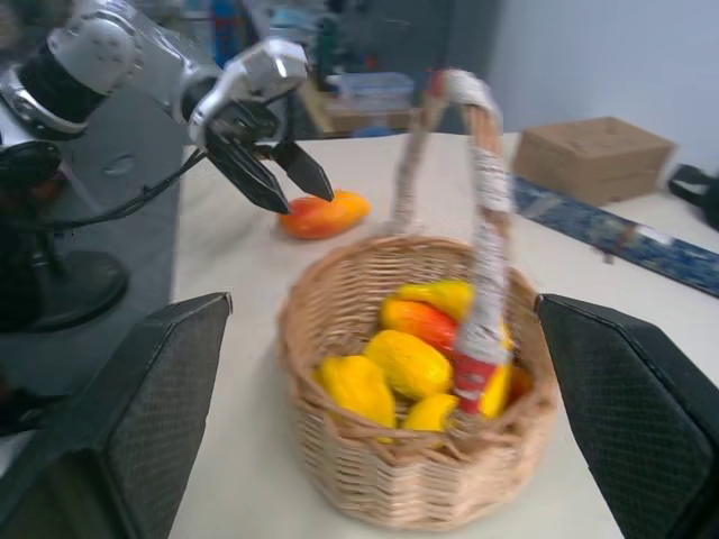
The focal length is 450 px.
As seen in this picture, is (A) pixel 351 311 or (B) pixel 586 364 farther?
(A) pixel 351 311

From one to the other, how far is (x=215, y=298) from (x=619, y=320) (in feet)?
0.255

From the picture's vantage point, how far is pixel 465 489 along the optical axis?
0.242 meters

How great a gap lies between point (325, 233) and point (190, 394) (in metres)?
0.440

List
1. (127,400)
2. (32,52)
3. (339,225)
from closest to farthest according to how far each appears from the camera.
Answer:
(127,400) < (32,52) < (339,225)

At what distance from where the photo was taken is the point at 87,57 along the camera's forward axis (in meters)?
0.332

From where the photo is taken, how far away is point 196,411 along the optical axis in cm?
8.0

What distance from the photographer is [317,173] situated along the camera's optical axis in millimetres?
440

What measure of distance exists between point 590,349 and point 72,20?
40.2 cm

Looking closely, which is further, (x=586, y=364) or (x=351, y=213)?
(x=351, y=213)

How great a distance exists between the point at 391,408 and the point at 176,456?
0.229 m

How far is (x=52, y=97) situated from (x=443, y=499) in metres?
0.402

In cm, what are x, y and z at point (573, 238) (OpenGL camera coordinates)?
(29.9, 3.9, -59.7)

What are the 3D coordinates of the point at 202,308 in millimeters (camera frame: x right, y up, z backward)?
(-29, -8, -85)

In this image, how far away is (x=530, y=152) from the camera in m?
0.678

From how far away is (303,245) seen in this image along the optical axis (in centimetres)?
52.4

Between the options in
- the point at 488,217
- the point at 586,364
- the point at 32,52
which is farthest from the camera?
the point at 32,52

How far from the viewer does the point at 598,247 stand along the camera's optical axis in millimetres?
582

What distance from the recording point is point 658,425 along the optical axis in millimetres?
62

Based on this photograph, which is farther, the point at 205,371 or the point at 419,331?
the point at 419,331

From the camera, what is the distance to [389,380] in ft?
1.086

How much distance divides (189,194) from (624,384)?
23.31 inches

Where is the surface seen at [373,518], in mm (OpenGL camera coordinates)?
(13, -152, -267)
